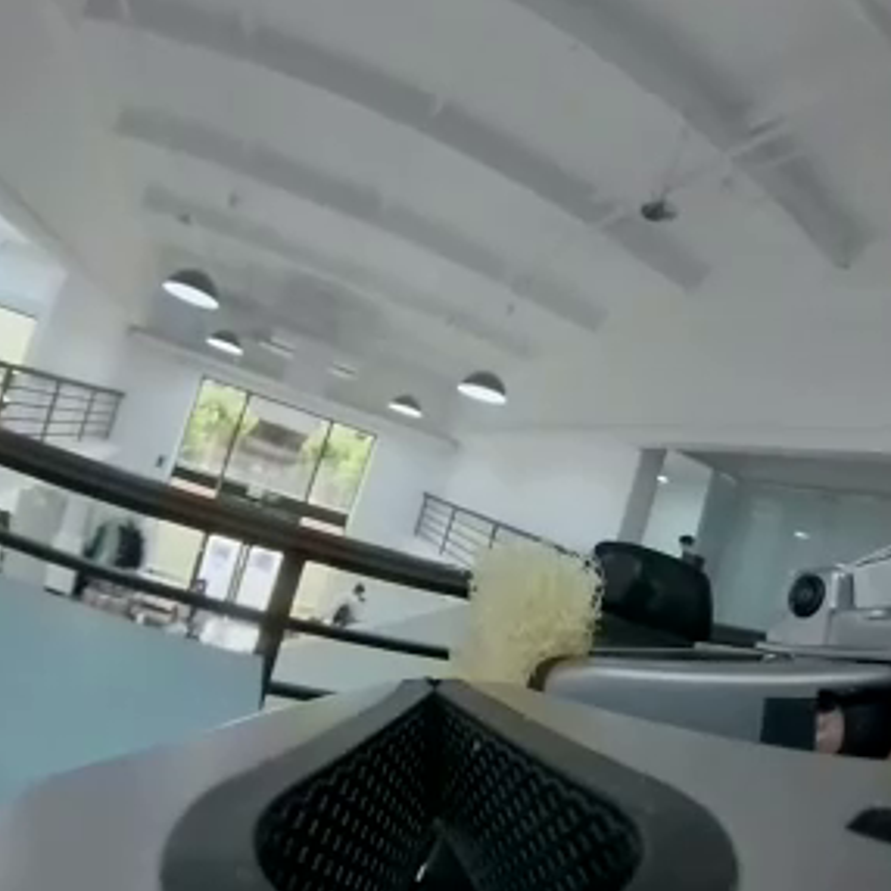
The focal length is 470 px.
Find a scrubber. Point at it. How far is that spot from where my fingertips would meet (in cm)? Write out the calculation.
Where the fingertips would meet: at (456, 661), depth ≈ 11.0 cm
Scrubber: at (524, 609), depth ≈ 13.0 cm
Ahead = object depth - fingertip depth = 13.0 - 11.0 = 2.0 cm
Right of the fingertips ≈ 2.1 cm
Down from the fingertips ≈ -0.6 cm
Distance = sqrt(ahead^2 + right^2 + down^2) = sqrt(2.0^2 + 2.1^2 + (-0.6)^2) = 3.0 cm
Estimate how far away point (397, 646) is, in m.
1.184
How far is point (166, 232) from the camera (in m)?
5.528
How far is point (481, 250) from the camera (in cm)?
464.3
